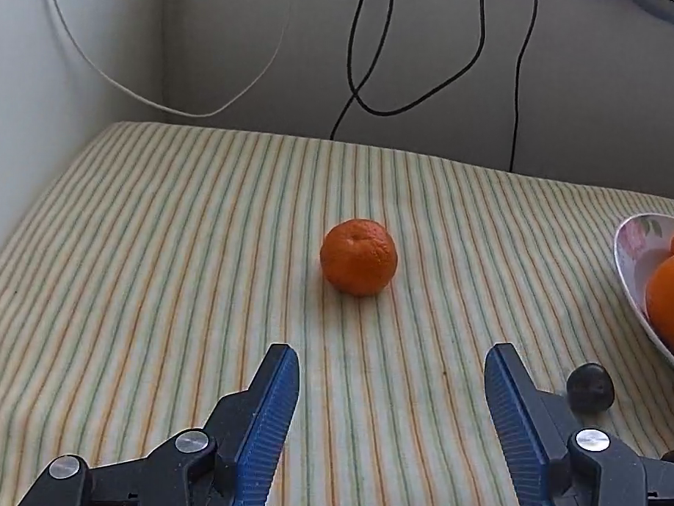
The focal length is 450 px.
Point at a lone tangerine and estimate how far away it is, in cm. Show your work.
Pixel: (359, 257)
Edge pixels: (358, 218), (358, 297)
Size in pixels = 297 − 218 = 79 px
Physical size ≈ 3.9 cm
Distance = focal length × physical size ÷ size in pixels = 450 × 3.9 ÷ 79 = 22.2 cm
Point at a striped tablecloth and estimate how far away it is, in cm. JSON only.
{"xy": [108, 264], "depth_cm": 20.5}
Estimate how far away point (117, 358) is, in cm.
16.9
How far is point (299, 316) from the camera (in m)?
0.21
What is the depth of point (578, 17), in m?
0.41
